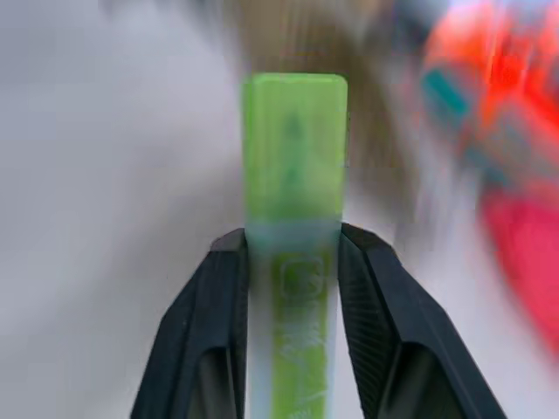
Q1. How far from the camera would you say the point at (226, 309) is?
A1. 6.3 centimetres

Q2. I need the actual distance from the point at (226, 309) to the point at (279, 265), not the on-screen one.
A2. 2.8 centimetres

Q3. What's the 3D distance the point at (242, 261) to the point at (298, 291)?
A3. 2.0 centimetres

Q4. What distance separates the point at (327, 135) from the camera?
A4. 8.7 centimetres

